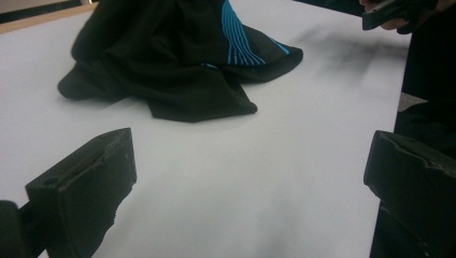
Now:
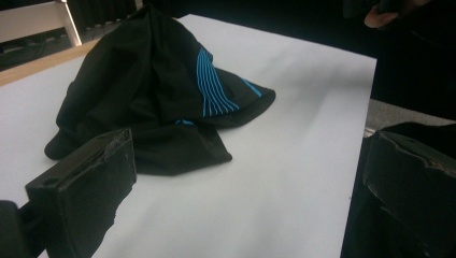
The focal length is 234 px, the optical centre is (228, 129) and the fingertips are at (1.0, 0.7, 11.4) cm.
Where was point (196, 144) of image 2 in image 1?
[220, 91]
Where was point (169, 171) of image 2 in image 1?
[190, 116]
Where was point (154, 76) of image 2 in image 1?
[178, 13]
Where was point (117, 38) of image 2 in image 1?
out of view
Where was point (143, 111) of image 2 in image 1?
[164, 50]
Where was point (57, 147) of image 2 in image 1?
[72, 84]
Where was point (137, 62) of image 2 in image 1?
out of view
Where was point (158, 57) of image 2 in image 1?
out of view
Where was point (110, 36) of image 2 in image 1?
out of view
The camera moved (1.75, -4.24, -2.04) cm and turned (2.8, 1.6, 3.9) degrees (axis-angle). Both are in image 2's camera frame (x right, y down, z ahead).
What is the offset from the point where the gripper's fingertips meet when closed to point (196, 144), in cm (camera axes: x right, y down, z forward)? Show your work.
Same point in image 1: (220, 91)
Lens distortion: small
With the camera's turn undone = (220, 91) rotated by (-2.8, -1.6, -3.9) degrees = (211, 103)
Disparity in y = 103 - 144 = -41 px
Pixels from centre = 103 - 129 = -26 px
Depth = (focal length * move down - pixels from centre * move ahead) / disparity = (234 * (-4.24) - (-26) * (-2.04)) / (-41) = (-992.16 - 53.04) / (-41) = -1045.2 / (-41) = 25.5 cm
Right of the camera = (x - centre x) * depth / focal length = (196 - 228) * 25.5 / 234 = -3.5 cm
Down from the camera = (y - centre y) * depth / focal length = (144 - 129) * 25.5 / 234 = 1.6 cm
From the fingertips = (right, down, depth) - fingertips = (-3.5, 1.6, 25.5) - (1.0, 0.7, 11.4) = (-4.5, 0.9, 14.1) cm
Between the fingers? no
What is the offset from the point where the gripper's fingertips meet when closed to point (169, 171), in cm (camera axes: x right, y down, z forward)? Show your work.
Same point in image 1: (190, 116)
Lens distortion: small
With the camera's turn undone = (190, 116) rotated by (-2.8, -1.6, -3.9) degrees = (183, 130)
Disparity in y = 130 - 171 = -41 px
Pixels from centre = 130 - 129 = 1 px
Depth = (focal length * move down - pixels from centre * move ahead) / disparity = (234 * (-4.24) - 1 * (-2.04)) / (-41) = (-992.16 - (-2.04)) / (-41) = -990.12 / (-41) = 24.1 cm
Right of the camera = (x - centre x) * depth / focal length = (169 - 228) * 24.1 / 234 = -6.1 cm
Down from the camera = (y - centre y) * depth / focal length = (171 - 129) * 24.1 / 234 = 4.3 cm
From the fingertips = (right, down, depth) - fingertips = (-6.1, 4.3, 24.1) - (1.0, 0.7, 11.4) = (-7.1, 3.6, 12.7) cm
Between the fingers? no
